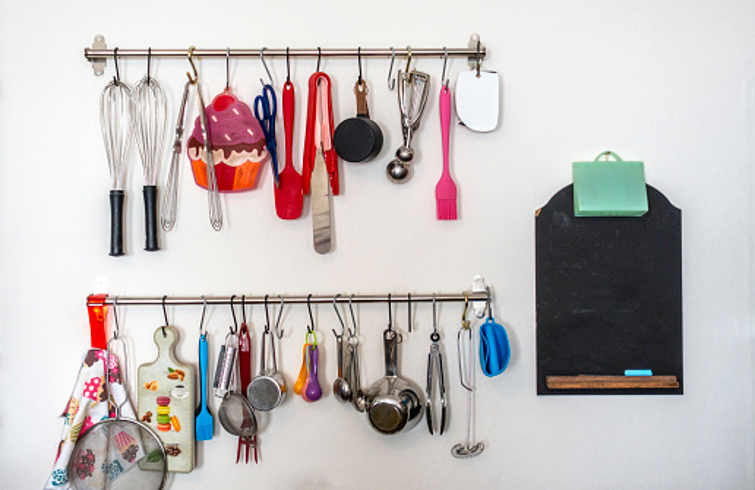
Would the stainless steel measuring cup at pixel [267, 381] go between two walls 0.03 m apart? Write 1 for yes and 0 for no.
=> 0
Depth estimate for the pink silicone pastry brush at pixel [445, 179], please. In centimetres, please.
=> The depth is 126.3 cm.
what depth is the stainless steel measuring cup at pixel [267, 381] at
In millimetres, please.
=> The depth is 1241 mm.
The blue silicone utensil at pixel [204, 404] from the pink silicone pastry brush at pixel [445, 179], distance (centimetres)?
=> Around 49.3 cm.
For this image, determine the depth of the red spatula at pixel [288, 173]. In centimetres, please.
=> 125.9 cm from the camera.
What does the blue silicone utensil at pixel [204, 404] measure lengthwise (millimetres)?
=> around 157 mm
